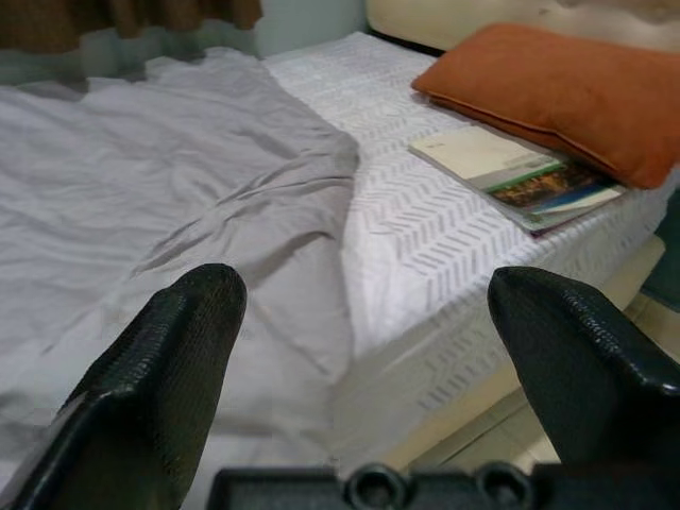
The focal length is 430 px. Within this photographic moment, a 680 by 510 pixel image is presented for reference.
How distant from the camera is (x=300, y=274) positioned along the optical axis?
0.42 metres

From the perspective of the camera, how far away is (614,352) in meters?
0.06

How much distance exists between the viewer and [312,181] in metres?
0.57

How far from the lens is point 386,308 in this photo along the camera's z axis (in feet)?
1.51

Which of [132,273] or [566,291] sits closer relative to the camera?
[566,291]

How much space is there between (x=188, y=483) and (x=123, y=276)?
0.45 m

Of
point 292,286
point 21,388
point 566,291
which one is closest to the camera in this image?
point 566,291

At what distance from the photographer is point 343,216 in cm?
55.3

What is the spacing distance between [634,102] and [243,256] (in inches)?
22.47

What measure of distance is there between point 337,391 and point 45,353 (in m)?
0.23

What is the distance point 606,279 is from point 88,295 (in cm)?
75.1

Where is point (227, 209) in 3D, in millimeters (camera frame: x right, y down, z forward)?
(-129, -47, 497)

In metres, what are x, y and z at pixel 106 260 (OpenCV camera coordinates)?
(-0.269, 0.012, 0.496)

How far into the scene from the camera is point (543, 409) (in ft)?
0.27

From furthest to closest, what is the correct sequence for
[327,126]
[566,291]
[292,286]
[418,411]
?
[327,126] → [418,411] → [292,286] → [566,291]

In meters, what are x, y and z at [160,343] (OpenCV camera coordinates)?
(-0.028, 0.014, 0.066)

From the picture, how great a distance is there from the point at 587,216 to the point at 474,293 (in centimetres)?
22.4

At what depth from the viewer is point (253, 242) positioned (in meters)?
0.42

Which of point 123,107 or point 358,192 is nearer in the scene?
point 358,192

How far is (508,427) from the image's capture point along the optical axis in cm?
81.0

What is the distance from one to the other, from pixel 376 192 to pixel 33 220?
0.46m

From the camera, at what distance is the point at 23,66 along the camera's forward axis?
2.940 ft

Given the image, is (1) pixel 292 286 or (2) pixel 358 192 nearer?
(1) pixel 292 286
